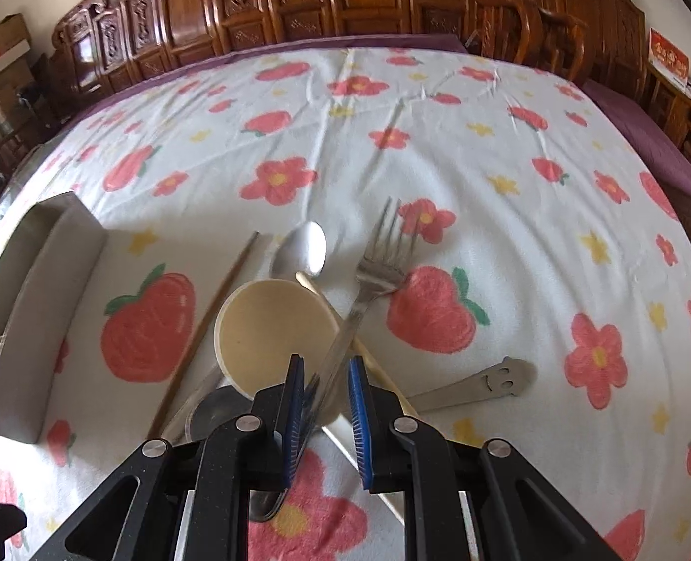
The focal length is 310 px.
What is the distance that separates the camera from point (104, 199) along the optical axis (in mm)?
240

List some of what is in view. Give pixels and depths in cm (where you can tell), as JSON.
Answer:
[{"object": "cream ladle", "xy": [272, 333], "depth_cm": 12.9}, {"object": "grey tray", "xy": [36, 303]}]

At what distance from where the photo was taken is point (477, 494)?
0.199 feet

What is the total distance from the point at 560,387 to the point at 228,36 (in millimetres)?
1321

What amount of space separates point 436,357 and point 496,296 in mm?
50

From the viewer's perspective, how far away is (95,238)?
0.622 feet

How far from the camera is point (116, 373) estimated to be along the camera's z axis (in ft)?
0.464

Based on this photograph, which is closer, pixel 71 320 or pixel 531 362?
pixel 531 362

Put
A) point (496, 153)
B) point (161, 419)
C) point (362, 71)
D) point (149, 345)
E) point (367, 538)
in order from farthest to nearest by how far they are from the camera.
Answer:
point (362, 71)
point (496, 153)
point (149, 345)
point (161, 419)
point (367, 538)

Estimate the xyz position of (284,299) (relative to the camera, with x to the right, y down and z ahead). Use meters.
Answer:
(-0.027, 0.009, 0.136)

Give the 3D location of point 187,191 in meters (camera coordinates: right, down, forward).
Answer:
(-0.128, -0.074, 0.220)

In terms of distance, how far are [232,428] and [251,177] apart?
0.195 meters

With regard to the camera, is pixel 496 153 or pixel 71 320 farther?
pixel 496 153

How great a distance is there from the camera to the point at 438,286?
6.21 inches

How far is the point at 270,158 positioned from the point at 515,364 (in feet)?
0.734

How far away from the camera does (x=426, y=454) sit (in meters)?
0.065

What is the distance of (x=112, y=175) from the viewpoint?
0.868 feet

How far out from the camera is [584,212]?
0.181 m
